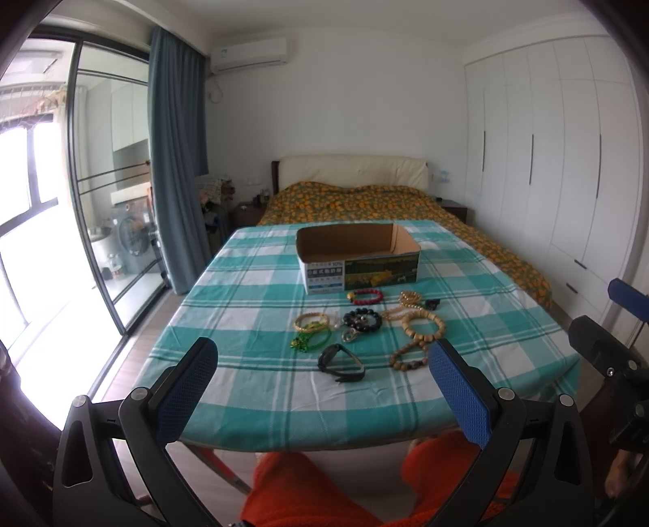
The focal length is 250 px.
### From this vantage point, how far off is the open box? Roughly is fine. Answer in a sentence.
Its depth is about 54 cm.

